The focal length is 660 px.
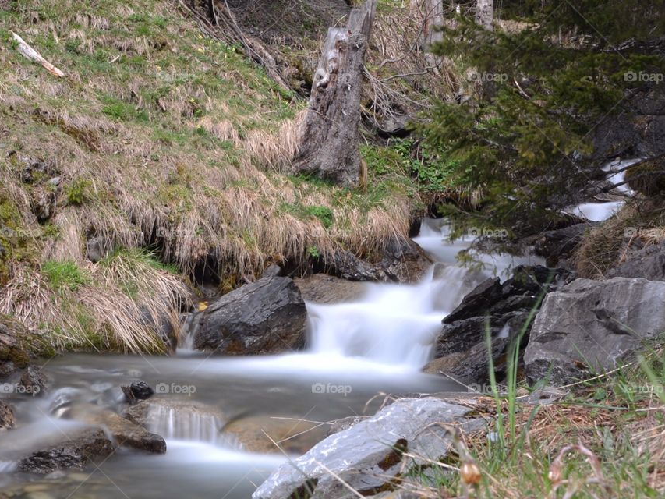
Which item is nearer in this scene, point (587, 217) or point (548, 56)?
point (548, 56)

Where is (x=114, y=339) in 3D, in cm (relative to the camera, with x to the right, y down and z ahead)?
(-211, 87, 627)

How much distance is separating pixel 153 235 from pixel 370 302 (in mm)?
2728

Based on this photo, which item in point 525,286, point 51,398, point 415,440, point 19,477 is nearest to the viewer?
point 415,440

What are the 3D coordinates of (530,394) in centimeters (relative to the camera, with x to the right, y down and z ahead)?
(86, 63, 287)

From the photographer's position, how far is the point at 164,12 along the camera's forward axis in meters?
12.7

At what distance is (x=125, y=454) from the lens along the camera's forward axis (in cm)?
421

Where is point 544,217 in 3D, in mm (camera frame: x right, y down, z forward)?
(1871, -286, 5833)

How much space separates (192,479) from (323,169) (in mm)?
6298

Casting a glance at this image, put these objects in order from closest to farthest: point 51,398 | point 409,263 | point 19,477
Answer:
point 19,477, point 51,398, point 409,263

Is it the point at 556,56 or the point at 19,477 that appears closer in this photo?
the point at 19,477

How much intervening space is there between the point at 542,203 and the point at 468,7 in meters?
12.0

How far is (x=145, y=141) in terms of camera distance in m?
8.98

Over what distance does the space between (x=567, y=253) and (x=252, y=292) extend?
3.96 meters

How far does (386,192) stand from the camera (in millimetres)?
9804

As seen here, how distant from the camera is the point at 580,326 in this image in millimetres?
4141

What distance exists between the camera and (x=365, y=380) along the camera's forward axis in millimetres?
6130

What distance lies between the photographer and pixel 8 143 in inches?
302

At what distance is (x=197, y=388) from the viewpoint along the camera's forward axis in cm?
545

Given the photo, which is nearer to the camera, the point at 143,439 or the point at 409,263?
the point at 143,439

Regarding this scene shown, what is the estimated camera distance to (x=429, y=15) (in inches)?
542

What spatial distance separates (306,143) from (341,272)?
2426mm

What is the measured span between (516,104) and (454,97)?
8.83 meters
